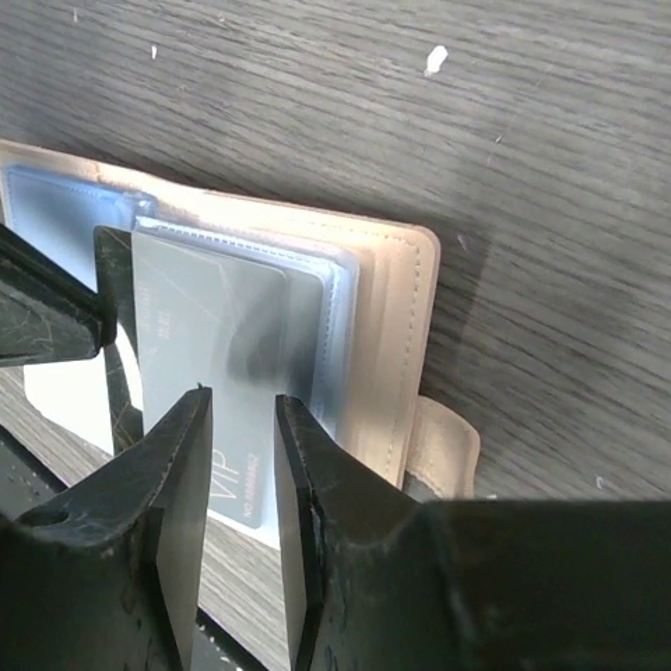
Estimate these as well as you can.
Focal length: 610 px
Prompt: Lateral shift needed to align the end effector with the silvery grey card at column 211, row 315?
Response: left by 7 mm

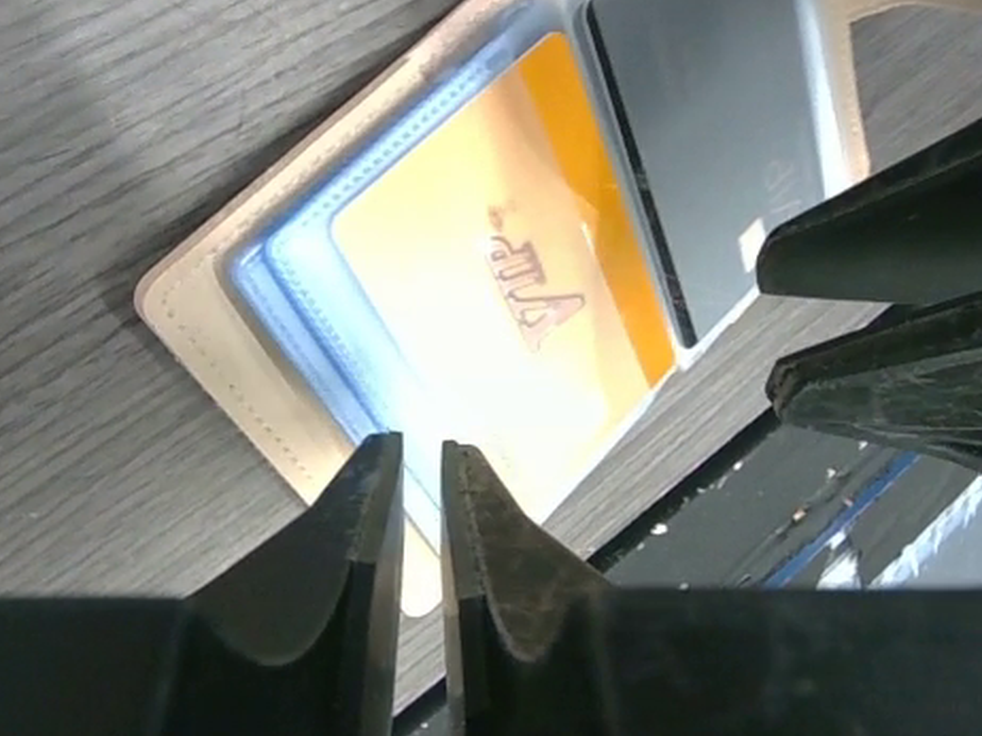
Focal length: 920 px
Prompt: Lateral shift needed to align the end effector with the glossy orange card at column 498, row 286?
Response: right by 15 mm

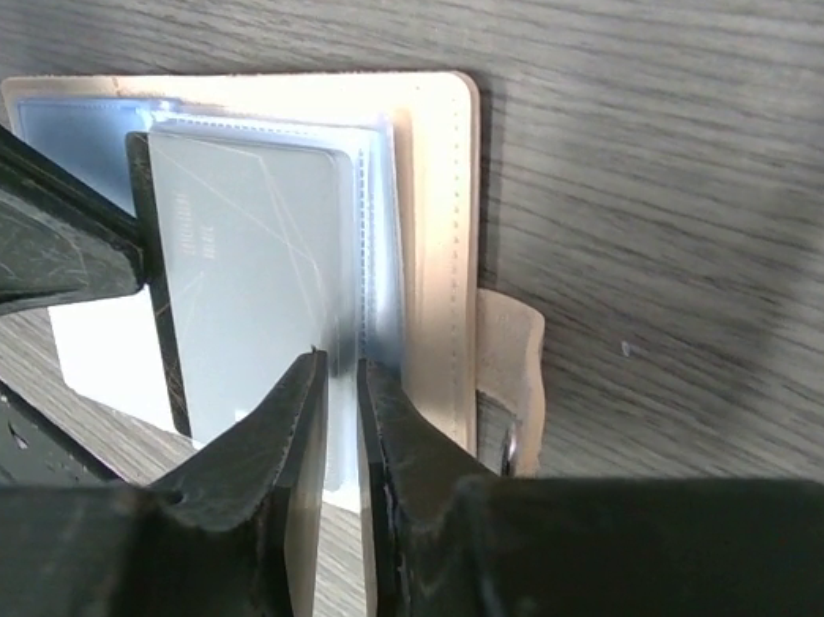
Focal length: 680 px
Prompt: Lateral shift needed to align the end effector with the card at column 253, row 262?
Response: left by 19 mm

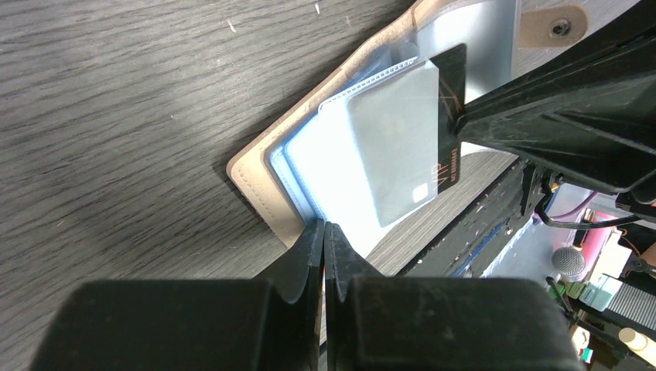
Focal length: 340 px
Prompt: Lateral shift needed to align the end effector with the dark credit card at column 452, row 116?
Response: right by 60 mm

